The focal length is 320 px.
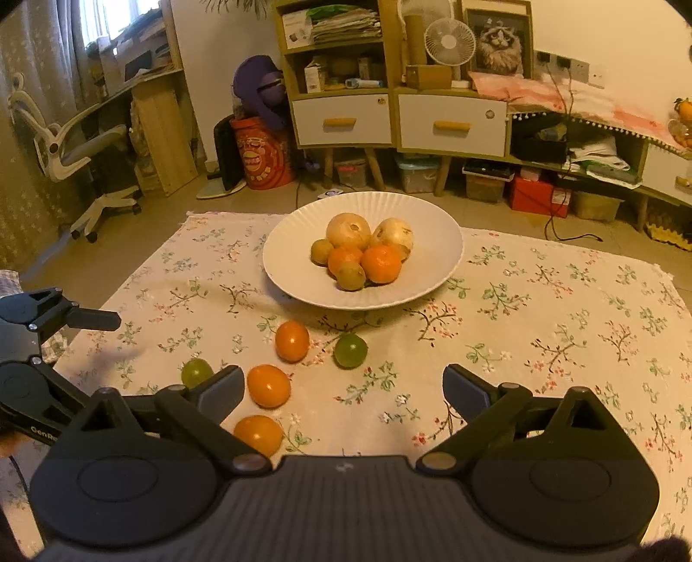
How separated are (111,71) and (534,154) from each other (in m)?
2.571

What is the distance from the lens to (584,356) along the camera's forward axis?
0.224 meters

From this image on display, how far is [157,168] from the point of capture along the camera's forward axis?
145.9 centimetres

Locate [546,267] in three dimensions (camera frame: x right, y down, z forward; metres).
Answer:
(0.234, -0.030, 0.318)

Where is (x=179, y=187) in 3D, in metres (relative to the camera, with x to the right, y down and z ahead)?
(-0.960, -0.623, 1.640)

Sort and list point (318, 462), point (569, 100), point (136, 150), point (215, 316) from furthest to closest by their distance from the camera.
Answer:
point (136, 150)
point (569, 100)
point (215, 316)
point (318, 462)

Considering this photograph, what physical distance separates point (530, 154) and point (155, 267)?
3.536 ft

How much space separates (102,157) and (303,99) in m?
1.371

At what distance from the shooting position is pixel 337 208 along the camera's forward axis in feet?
1.310

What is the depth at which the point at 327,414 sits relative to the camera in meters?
0.233

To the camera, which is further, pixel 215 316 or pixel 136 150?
pixel 136 150

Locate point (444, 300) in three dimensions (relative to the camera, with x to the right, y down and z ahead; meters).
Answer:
(0.097, 0.006, 0.298)

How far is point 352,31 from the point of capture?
774 millimetres

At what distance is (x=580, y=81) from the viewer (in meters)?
0.762

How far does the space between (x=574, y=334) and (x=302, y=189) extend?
1.218 metres

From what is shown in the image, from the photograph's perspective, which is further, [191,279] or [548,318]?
[191,279]

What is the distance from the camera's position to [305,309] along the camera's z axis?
12.10 inches

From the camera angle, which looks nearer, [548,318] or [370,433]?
[370,433]

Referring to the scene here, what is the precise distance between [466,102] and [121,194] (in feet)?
6.128

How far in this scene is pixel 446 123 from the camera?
0.906m

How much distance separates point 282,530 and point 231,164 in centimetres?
150.0

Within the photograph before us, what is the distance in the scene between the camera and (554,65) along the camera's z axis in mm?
771

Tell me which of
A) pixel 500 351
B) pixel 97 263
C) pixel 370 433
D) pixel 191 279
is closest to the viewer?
pixel 370 433
